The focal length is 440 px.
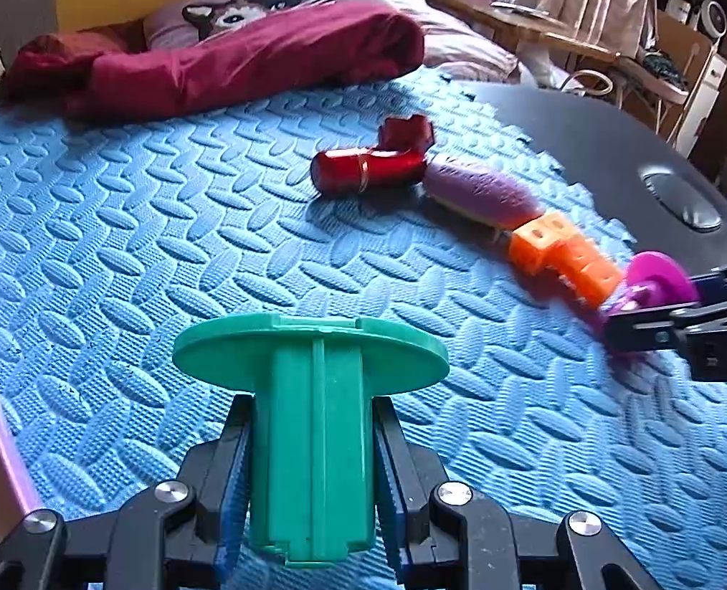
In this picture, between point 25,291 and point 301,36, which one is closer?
point 25,291

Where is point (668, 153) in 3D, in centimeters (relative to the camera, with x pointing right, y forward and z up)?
(50.0, 56.0, 22.2)

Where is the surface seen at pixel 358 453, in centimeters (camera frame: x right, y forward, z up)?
(0.0, 9.1, -3.4)

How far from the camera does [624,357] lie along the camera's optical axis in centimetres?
20.6

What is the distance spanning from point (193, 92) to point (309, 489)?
29.5 centimetres

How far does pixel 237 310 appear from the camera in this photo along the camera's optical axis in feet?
0.594

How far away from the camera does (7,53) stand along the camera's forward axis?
56.0cm

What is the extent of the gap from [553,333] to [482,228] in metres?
0.078

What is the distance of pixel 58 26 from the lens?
0.590 metres

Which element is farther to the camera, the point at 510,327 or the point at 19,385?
the point at 510,327

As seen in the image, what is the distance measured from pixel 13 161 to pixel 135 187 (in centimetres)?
11.7

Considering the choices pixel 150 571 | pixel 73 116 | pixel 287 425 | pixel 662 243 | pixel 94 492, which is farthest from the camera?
pixel 662 243

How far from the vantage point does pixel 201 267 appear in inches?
7.60

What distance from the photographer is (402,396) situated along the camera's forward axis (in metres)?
0.168

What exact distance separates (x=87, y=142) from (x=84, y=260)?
0.128m

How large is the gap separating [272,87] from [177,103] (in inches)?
3.06

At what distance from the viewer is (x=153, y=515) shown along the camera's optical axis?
0.220 feet

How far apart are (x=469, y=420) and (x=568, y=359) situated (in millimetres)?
68

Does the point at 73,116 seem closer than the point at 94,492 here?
No

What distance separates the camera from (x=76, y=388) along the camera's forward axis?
5.54 inches

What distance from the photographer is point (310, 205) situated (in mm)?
237

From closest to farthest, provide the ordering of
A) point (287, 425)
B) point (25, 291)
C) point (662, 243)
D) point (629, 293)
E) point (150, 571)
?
point (150, 571) < point (287, 425) < point (25, 291) < point (629, 293) < point (662, 243)

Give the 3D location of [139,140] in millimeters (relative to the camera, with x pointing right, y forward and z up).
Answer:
(-150, 259, 107)
